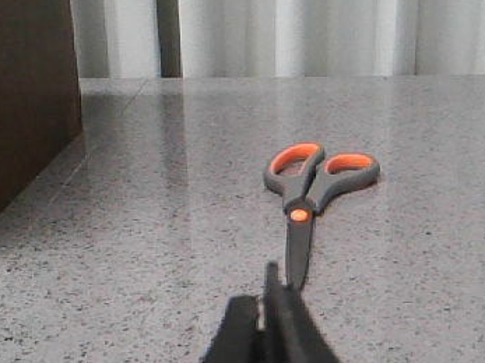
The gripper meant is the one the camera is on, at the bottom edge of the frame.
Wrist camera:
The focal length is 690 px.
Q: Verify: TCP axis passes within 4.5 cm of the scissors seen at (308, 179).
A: Nope
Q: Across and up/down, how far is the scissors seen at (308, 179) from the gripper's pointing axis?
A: It's 3.0 cm right and 10.5 cm down.
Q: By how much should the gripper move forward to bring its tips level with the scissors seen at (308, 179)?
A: 33.0 cm from the fingertips.
